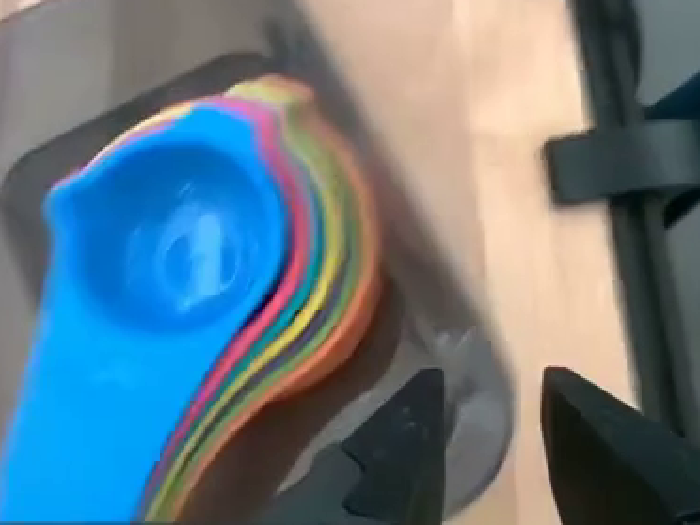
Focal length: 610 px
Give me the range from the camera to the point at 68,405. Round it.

17 cm

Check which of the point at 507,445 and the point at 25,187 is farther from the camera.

the point at 25,187

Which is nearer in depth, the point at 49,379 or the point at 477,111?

the point at 49,379

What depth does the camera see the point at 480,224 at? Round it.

23 cm

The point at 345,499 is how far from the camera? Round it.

6 cm

